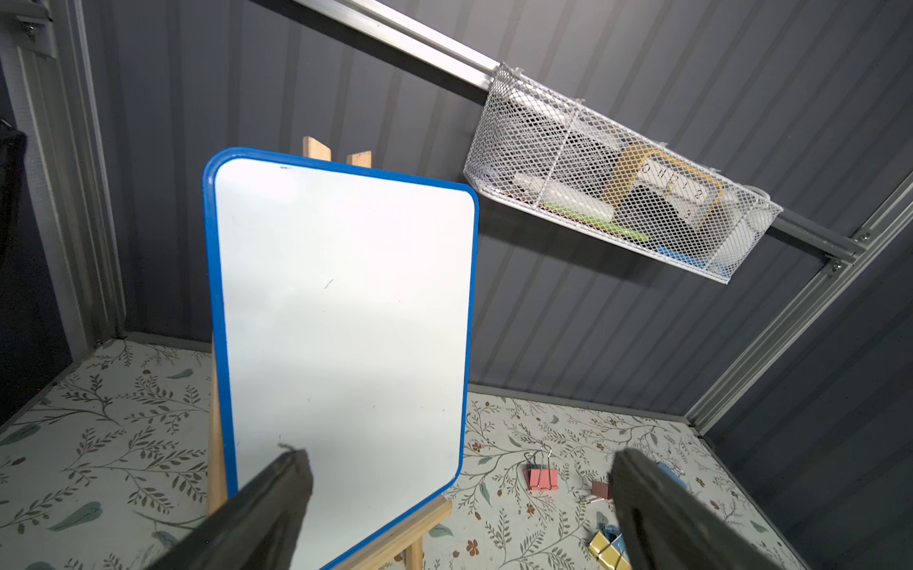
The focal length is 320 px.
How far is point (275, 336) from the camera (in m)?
0.207
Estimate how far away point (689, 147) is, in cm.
47.9
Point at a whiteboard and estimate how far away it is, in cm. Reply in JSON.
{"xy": [341, 321], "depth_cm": 23.7}
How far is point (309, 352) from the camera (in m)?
0.225
